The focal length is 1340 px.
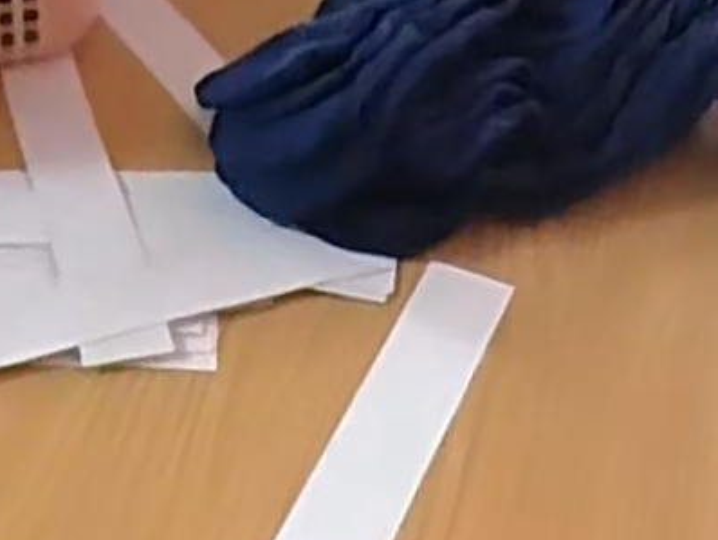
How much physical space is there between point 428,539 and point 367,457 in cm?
3.7

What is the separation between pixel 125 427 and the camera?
1.529ft

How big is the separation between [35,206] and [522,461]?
221 millimetres

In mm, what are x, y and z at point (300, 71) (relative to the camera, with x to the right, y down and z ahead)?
(-24, -78, 534)

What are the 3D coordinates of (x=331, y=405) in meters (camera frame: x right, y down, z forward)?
(-0.010, 0.049, 0.482)

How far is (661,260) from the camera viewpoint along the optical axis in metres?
0.562

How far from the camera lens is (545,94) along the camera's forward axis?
0.568 m

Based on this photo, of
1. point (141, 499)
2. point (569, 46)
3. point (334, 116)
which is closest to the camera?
point (141, 499)

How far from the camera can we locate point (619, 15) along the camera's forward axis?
1.956ft

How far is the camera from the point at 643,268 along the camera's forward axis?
558mm

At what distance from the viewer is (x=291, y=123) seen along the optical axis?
53.5cm

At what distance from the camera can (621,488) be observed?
18.89 inches

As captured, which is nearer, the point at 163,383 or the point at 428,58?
the point at 163,383

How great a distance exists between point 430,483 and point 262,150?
0.519 ft

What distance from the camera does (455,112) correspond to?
547mm

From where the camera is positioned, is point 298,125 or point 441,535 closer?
point 441,535

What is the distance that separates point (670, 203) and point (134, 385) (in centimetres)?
24.6

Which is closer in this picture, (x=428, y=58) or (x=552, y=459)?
(x=552, y=459)

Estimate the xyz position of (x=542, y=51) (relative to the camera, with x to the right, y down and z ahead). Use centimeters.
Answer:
(7.5, -9.1, 57.9)

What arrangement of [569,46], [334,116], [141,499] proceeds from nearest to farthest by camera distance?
[141,499] < [334,116] < [569,46]

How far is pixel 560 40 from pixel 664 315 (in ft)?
0.415

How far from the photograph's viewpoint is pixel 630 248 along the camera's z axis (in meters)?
0.563

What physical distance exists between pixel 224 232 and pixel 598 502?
7.08 inches
